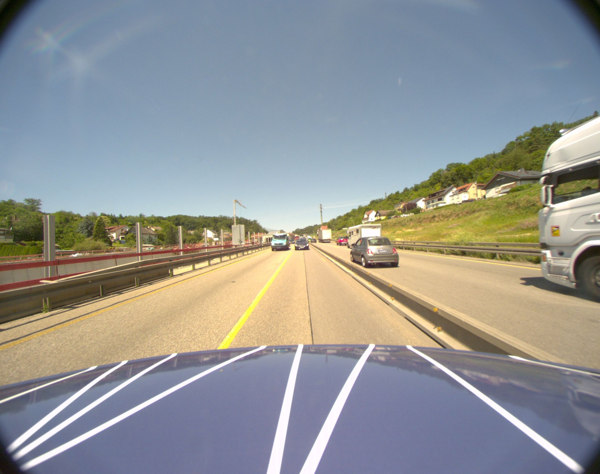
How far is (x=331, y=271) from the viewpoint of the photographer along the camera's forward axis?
10.2 metres

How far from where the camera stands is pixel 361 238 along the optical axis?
21.2m

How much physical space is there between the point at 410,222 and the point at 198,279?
81.0 metres

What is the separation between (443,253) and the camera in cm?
1473

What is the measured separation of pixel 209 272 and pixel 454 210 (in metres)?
69.4

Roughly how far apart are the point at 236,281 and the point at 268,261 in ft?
22.4

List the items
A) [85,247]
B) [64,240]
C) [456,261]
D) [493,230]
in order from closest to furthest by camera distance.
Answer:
1. [456,261]
2. [493,230]
3. [85,247]
4. [64,240]

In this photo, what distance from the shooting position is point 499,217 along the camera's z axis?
31.7 meters

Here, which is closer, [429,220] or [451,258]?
[451,258]

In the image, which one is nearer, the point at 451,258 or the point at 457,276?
the point at 457,276

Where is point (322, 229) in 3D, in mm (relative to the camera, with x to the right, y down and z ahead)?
(6207, -2875, 60193)

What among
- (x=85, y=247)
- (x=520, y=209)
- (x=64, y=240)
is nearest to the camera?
(x=520, y=209)

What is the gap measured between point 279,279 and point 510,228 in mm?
24933

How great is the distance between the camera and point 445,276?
799cm

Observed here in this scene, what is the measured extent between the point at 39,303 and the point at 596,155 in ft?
39.5

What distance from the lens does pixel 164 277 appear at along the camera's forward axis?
9.43 meters

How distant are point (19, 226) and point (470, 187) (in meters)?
161

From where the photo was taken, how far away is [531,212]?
88.7ft

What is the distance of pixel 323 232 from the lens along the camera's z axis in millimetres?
59276

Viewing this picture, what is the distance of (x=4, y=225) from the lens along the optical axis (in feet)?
226

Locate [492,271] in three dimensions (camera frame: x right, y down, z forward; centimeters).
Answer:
(782, 132, 861)

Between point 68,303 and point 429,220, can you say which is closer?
point 68,303

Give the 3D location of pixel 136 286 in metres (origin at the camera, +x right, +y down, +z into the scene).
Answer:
(-5.93, 1.69, 7.59)
